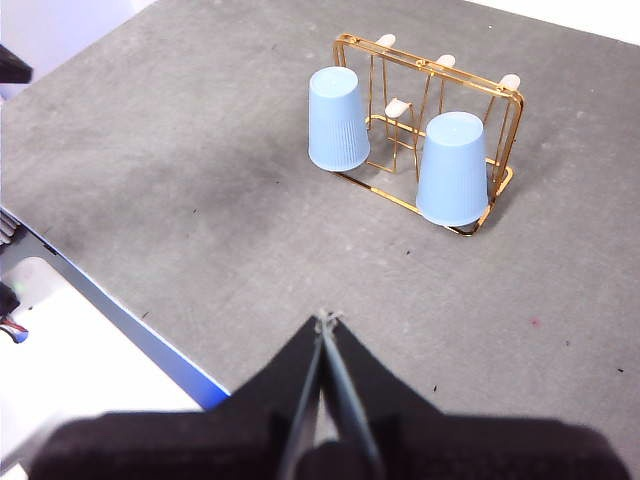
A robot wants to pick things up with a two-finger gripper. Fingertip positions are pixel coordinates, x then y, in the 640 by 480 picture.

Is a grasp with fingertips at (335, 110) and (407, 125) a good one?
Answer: No

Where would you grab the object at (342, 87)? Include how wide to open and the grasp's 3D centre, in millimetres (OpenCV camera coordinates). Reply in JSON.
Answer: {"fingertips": [[301, 112], [371, 103]], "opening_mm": 81, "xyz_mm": [10, -151, 522]}

